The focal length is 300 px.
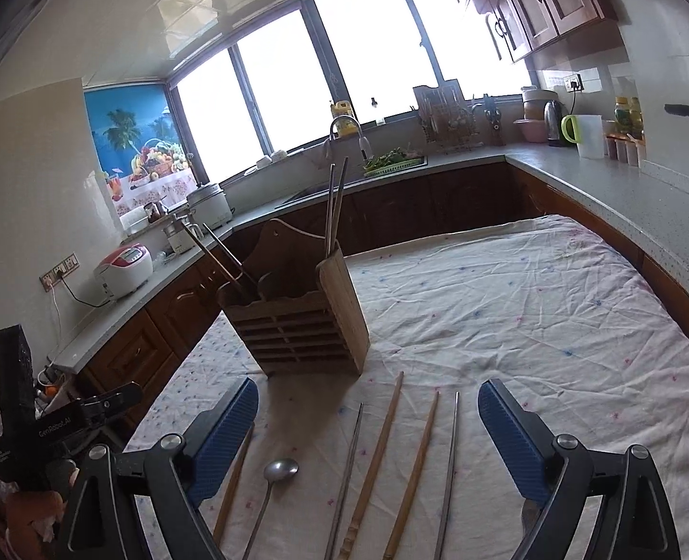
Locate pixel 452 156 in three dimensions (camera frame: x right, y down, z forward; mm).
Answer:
(502, -594, 1254)

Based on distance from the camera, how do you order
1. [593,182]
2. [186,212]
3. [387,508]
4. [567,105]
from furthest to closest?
[186,212] → [567,105] → [593,182] → [387,508]

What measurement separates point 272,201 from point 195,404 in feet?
5.588

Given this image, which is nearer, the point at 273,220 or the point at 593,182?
the point at 273,220

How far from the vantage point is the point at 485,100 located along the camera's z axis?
121.4 centimetres

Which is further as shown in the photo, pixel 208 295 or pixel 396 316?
pixel 208 295

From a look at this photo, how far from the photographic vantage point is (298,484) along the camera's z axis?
0.223 metres

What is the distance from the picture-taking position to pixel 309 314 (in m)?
0.304

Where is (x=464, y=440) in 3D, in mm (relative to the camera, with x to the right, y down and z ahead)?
(101, 136, 210)

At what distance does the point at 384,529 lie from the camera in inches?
6.42

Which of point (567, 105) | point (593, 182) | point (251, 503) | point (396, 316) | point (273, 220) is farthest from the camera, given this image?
point (567, 105)

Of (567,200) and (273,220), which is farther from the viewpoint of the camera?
(567,200)

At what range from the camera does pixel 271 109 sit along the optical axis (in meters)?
1.909

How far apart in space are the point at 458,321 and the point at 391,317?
0.322ft

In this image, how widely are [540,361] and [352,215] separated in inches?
47.27

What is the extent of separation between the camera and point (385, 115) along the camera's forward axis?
171.4 cm

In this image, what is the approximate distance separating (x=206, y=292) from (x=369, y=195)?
2.938ft

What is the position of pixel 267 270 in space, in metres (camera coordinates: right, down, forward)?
(-0.098, -0.012, 0.368)

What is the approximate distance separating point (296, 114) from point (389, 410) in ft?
7.004

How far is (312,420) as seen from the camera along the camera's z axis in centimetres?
29.0

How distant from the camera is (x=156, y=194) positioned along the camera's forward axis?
5.850 ft

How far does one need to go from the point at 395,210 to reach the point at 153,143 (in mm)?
1922

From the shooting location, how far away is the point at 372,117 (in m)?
1.748
